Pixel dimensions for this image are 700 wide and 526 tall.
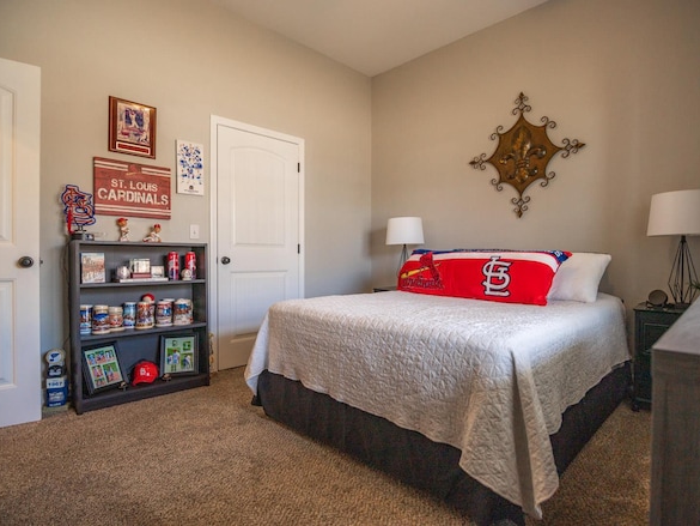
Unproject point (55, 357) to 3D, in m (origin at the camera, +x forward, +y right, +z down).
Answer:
(2.27, -1.75, 0.56)

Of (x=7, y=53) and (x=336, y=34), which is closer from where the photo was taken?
(x=7, y=53)

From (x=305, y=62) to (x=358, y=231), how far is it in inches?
68.4

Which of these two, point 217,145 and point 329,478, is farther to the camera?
point 217,145

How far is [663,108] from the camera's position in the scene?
242 centimetres

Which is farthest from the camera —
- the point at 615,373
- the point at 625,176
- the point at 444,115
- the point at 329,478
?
the point at 444,115

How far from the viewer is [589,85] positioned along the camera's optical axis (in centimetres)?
271

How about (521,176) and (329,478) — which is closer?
(329,478)

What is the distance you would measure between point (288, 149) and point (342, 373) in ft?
8.02

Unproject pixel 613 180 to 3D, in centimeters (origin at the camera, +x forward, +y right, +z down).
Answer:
(262, 184, -58)

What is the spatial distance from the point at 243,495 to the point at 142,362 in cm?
157

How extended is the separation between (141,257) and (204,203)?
24.1 inches

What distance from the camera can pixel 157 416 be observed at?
218 centimetres

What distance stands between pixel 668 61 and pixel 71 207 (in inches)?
153

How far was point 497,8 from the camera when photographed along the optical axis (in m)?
3.00

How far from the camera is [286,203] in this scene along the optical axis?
351 centimetres

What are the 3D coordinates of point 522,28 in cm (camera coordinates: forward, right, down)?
(305, 140, -190)

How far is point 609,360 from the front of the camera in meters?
2.02

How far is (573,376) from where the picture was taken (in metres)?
1.56

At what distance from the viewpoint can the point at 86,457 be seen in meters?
1.72

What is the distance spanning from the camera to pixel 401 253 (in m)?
3.97

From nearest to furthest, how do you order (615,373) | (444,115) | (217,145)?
(615,373) < (217,145) < (444,115)

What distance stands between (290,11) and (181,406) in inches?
121
